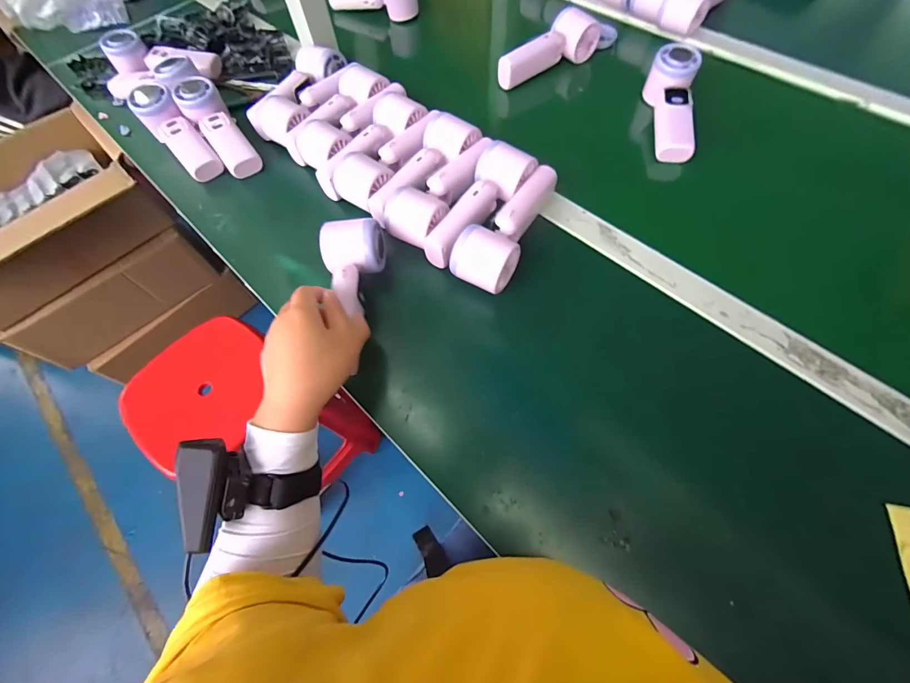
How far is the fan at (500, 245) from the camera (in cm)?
41.0
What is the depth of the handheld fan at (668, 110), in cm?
50.7
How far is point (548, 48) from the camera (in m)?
0.550
